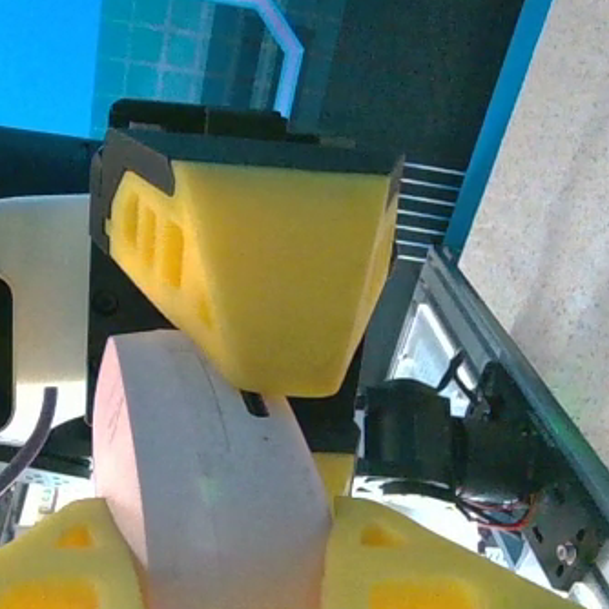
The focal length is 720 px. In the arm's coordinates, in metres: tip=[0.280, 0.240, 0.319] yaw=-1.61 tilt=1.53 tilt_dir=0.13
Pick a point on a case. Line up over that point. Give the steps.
Case: at (223, 546)
Where the gripper would land: right of the image
Gap right in the image ≈ 0.010 m (measured parallel to the ground, though from here the point appears left of the landing spot)
Gap up in the image ≈ -0.008 m
Image right, in the arm's axes = (cos(yaw), sin(yaw)) = (cos(-1.61), sin(-1.61)) = (-0.039, -0.999)
Image up, in the arm's axes = (-sin(yaw), cos(yaw)) = (0.999, -0.039)
Move = gap right × image right + gap up × image up = 0.010 × (-0.039, -0.999) + (-0.008) × (0.999, -0.039) = (-0.008, -0.010) m
Target = tip + move = (0.280, 0.240) + (-0.008, -0.010) = (0.272, 0.230) m
Distance to move = √((-0.008)² + (-0.010)²) = 0.013 m
Lined up before the move (within 0.02 m)? 0.013 < 0.02, so yes
